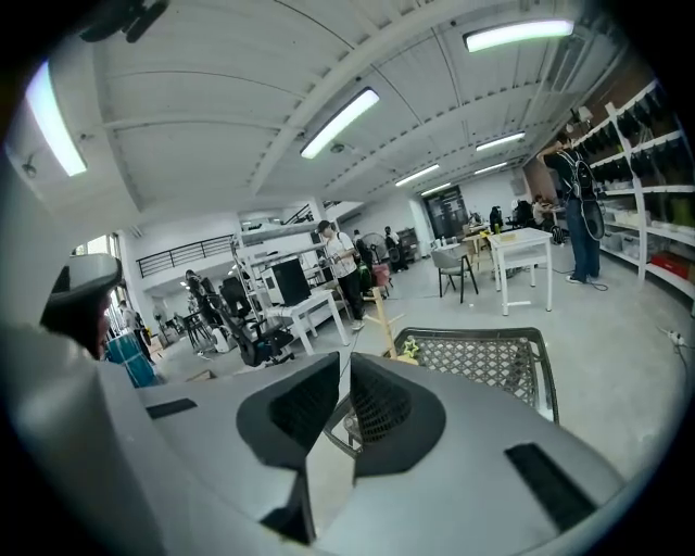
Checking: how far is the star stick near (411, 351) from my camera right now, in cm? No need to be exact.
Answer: 66 cm.
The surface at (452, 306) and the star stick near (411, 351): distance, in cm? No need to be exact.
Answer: 173 cm.
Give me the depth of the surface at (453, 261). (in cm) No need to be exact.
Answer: 191 cm.
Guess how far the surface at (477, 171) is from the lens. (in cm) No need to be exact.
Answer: 390 cm.
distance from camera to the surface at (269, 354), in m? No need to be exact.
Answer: 1.51 m.
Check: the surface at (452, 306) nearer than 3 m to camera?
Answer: Yep.
